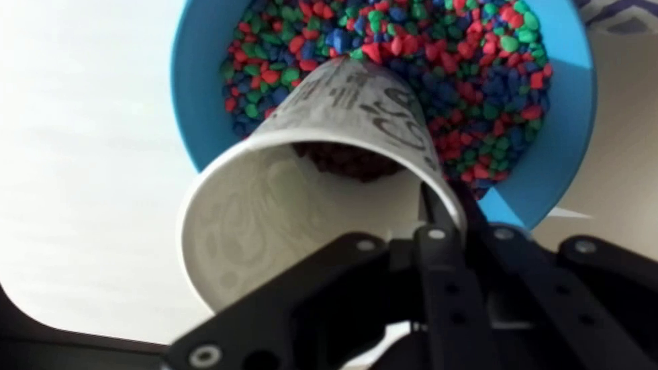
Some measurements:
Operator: Depth of the cup at pixel 353,102 from the viewer? Answer in a sentence.
Robot: It's roughly 16.5 centimeters from the lens.
Operator: What's the range from the camera to the blue bowl at pixel 566,122? Tell me briefly.
Robot: Roughly 19.3 centimeters from the viewpoint.
Operator: Let me know the depth of the spot at pixel 528,117. Tell me briefly.
Robot: Roughly 20.6 centimeters.
Operator: Is the spot at pixel 254,9 nearer the camera than the spot at pixel 577,56 is?
Robot: Nope.
Operator: Give me the range from the camera to the spot at pixel 344,91. Tell me briefly.
Robot: Around 17.5 centimeters.
Operator: Estimate depth: the spot at pixel 601,233. Tell me briefly.
Robot: Estimated at 28.9 centimeters.
